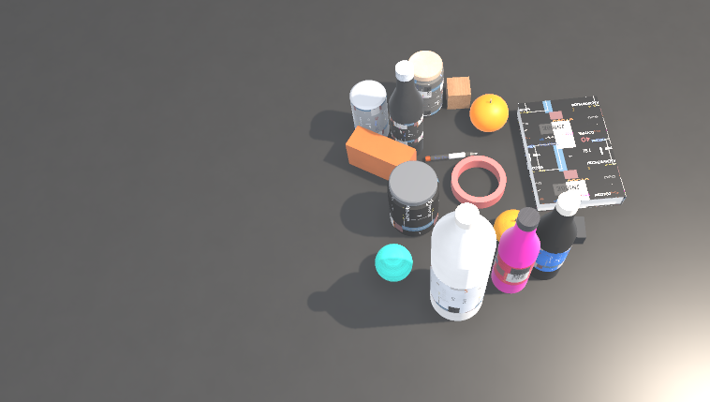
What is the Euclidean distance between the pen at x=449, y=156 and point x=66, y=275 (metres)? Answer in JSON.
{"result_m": 0.737}
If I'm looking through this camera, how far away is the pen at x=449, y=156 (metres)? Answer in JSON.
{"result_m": 1.180}
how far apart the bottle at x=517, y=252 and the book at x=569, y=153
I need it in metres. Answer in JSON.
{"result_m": 0.304}
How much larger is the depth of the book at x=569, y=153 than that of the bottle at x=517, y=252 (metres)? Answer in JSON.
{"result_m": 0.211}
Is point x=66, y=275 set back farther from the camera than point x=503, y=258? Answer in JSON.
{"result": true}
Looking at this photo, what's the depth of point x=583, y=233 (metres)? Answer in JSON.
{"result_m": 1.063}
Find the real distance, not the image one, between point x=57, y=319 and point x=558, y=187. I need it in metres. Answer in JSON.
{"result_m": 0.911}
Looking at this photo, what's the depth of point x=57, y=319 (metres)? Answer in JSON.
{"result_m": 1.115}
